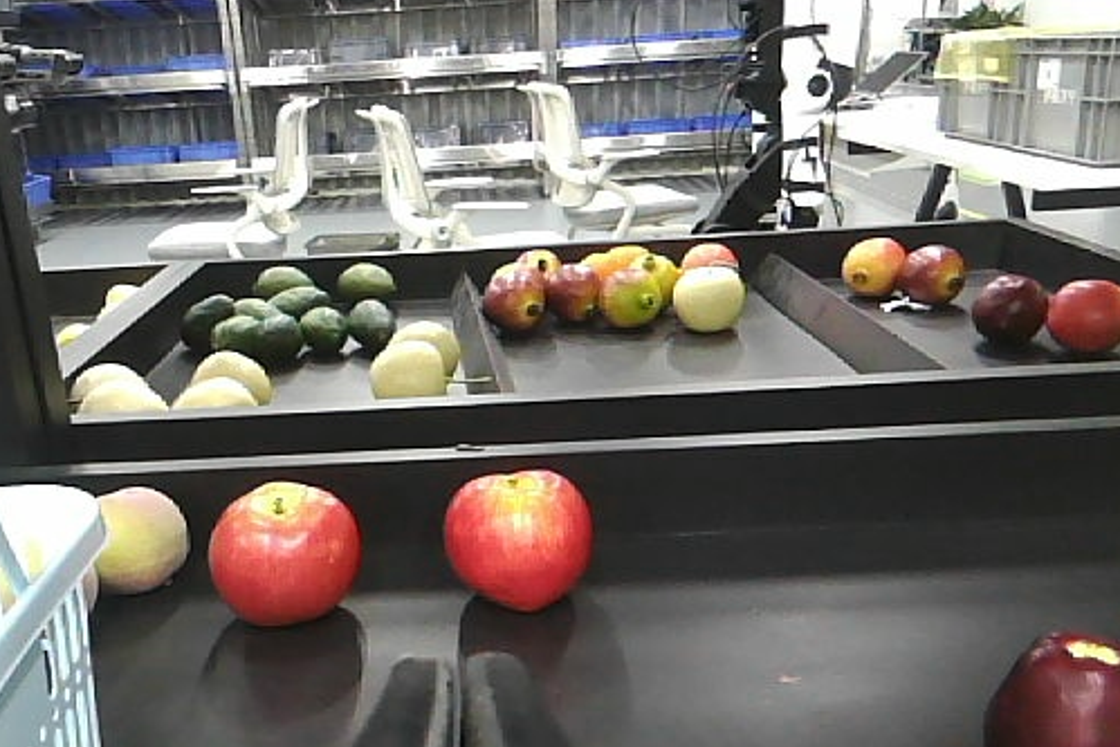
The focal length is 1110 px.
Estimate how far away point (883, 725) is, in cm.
59.4
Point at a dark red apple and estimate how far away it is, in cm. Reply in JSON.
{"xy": [1011, 306], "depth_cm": 117.6}
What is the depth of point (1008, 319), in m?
1.180
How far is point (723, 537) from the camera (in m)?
0.825
